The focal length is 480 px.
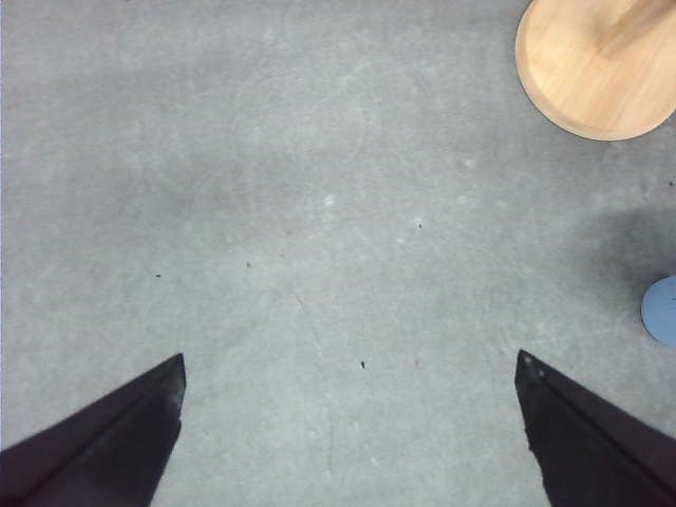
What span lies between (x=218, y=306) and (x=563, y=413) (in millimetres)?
332

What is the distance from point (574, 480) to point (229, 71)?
16.13 inches

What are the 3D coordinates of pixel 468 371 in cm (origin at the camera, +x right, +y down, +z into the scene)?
(9.5, 9.7, 39.2)

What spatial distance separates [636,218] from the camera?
0.412 metres

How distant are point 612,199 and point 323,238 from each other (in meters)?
0.249

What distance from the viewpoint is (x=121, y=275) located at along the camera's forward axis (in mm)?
395

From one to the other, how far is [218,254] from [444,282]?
190 millimetres

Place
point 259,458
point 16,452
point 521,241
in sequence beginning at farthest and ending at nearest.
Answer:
point 521,241 > point 259,458 > point 16,452

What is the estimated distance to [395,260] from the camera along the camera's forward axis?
40.2 centimetres

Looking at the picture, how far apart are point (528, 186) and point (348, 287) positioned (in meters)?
0.178

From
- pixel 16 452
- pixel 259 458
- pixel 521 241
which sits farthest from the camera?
pixel 521 241

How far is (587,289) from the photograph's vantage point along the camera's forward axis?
40.4 centimetres

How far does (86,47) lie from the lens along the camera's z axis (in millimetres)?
418

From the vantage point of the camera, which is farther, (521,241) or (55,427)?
(521,241)

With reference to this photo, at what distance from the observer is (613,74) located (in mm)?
414

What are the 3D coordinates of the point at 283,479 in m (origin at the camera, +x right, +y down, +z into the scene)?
(-0.053, 0.177, 0.378)

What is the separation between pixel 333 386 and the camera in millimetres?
388

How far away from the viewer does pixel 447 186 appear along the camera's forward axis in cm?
41.2

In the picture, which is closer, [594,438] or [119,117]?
[594,438]

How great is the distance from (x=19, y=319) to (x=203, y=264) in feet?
0.496

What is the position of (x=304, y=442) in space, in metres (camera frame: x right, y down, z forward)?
(-0.037, 0.150, 0.382)

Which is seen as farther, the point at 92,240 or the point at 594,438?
the point at 92,240

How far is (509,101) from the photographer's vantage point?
1.385ft
